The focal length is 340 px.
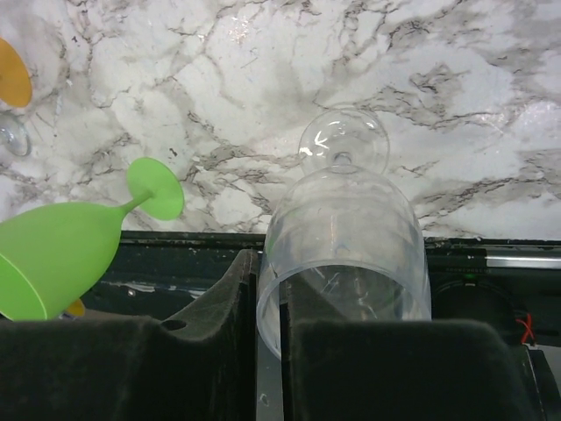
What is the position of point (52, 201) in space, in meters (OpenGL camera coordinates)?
(-0.314, 0.016, -0.461)

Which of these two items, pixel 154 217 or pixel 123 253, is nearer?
pixel 154 217

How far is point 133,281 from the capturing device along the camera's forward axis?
474 millimetres

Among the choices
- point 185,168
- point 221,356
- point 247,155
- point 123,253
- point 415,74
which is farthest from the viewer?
point 123,253

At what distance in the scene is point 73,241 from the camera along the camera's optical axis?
25.7cm

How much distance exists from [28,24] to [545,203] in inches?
18.89

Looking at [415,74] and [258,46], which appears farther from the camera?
[258,46]

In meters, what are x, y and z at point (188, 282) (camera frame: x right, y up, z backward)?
(-0.120, -0.088, -0.432)

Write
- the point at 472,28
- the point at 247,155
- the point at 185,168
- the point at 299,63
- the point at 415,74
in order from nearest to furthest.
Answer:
the point at 472,28, the point at 415,74, the point at 299,63, the point at 247,155, the point at 185,168

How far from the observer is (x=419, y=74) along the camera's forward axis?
0.23 meters

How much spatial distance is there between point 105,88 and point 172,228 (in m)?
0.16

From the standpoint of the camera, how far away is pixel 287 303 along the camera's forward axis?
0.09 metres

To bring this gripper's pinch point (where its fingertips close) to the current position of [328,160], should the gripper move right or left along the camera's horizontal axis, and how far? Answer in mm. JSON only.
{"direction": "right", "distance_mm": 43}

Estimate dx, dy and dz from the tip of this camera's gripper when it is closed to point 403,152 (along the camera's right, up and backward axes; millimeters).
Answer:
(97, 66, -111)

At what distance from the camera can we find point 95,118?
14.17 inches

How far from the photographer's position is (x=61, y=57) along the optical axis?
33.8 cm

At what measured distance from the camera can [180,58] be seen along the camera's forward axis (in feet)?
0.95

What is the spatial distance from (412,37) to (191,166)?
223 millimetres

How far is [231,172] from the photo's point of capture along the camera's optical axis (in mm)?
328

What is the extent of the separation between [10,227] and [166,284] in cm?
23.0

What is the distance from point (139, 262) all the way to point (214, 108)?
252 mm

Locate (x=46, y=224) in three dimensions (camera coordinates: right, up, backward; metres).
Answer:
(-0.176, -0.008, -0.253)

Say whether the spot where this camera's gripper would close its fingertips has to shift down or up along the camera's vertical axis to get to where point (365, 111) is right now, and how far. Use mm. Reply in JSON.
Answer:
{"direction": "up", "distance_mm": 95}

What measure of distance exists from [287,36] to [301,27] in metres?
0.01

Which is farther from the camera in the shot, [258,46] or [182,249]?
[182,249]

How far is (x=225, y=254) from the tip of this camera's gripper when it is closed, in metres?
0.24

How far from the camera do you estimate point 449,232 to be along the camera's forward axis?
0.907ft
